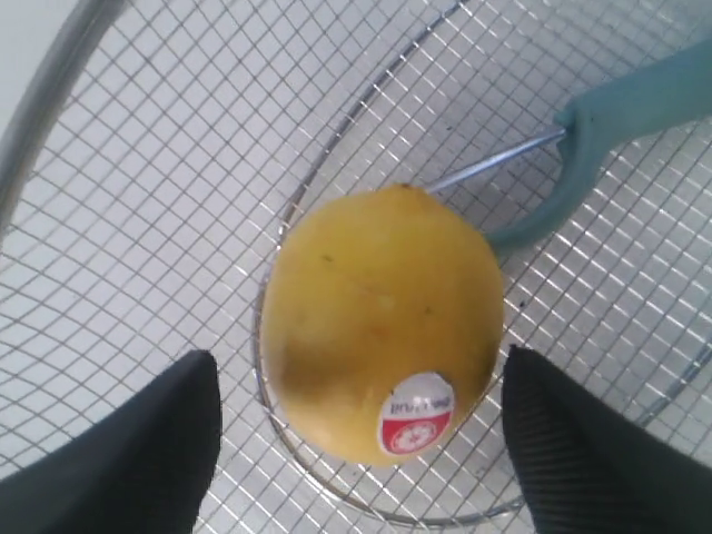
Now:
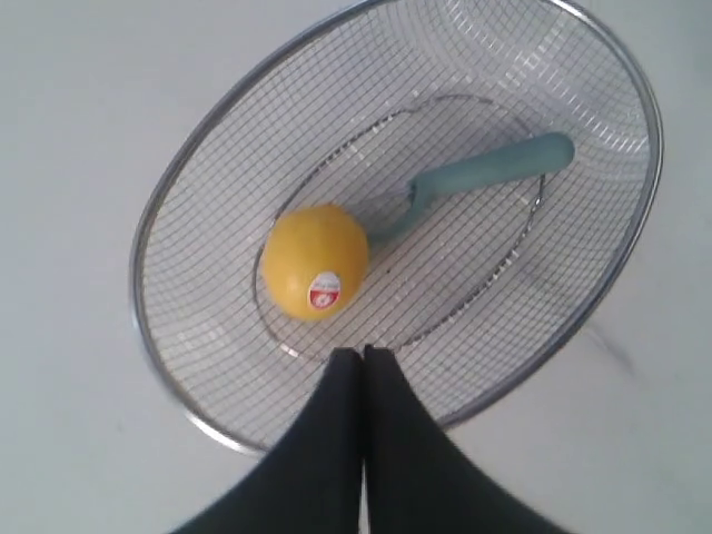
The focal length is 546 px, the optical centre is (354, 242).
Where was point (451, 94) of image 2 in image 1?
out of view
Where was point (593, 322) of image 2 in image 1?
out of view
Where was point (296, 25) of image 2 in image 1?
out of view
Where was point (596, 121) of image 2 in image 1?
out of view
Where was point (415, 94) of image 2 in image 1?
out of view
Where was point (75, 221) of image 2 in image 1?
out of view
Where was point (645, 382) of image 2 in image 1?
out of view
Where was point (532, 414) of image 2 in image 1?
out of view
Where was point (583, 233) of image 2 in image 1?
out of view
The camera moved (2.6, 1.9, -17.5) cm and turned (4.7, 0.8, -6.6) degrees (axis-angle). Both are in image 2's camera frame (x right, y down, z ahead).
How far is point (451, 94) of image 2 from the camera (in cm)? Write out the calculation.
In image 1: out of view, so can't triangulate
Estimated depth ≈ 34.7 cm
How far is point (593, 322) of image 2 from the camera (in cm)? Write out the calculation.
In image 1: out of view, so can't triangulate
Estimated depth ≈ 32.6 cm
